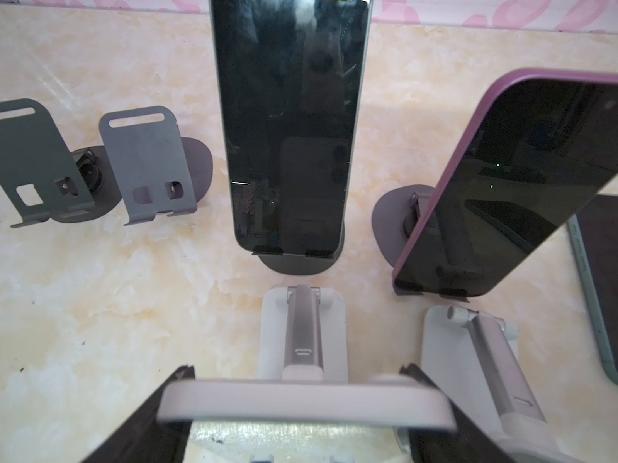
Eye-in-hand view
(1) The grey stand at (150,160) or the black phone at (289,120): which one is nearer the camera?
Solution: The black phone.
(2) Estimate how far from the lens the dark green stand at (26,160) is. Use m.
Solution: 0.19 metres.
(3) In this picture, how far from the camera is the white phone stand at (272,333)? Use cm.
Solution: 20 centimetres.
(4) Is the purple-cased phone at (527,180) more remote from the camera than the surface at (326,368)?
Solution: No.
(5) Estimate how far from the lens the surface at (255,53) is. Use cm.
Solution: 12 centimetres.
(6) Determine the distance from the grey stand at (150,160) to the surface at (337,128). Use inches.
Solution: 6 inches.
